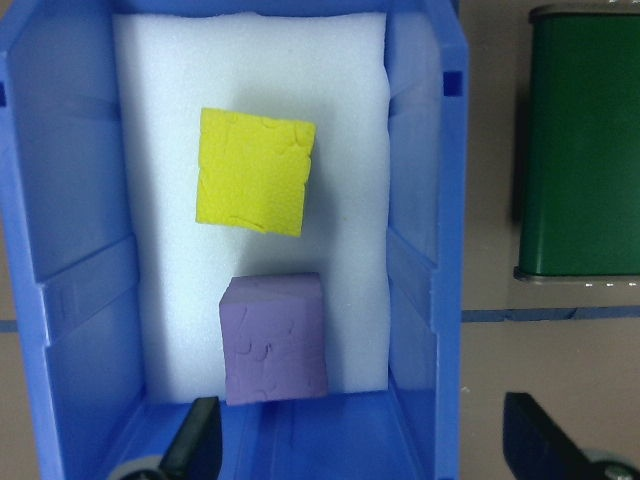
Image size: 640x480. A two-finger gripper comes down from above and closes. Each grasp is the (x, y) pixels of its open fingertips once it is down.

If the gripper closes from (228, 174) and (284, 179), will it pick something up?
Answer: No

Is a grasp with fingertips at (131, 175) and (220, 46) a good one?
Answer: No

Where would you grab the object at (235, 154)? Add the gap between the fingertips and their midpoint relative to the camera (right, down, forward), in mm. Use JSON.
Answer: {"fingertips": [[188, 162], [325, 182]], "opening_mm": 81, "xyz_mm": [-39, -40, 272]}

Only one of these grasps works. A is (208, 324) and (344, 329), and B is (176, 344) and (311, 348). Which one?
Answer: A

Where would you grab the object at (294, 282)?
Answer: [[213, 336], [340, 328]]

